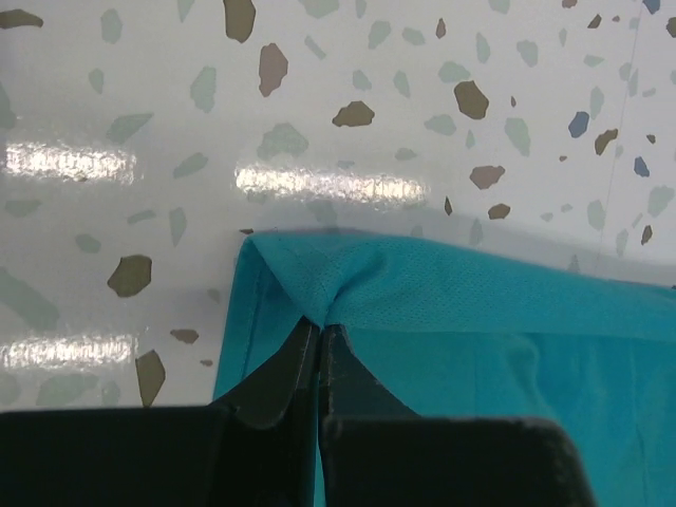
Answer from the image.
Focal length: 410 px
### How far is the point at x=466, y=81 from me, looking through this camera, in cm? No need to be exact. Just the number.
20

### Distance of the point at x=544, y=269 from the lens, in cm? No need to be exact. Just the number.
21

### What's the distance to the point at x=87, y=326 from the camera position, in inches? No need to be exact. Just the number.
6

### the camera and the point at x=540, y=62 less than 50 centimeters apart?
Yes

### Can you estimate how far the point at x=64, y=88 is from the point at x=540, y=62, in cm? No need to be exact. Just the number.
21

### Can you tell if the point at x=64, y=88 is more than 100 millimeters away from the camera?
Yes

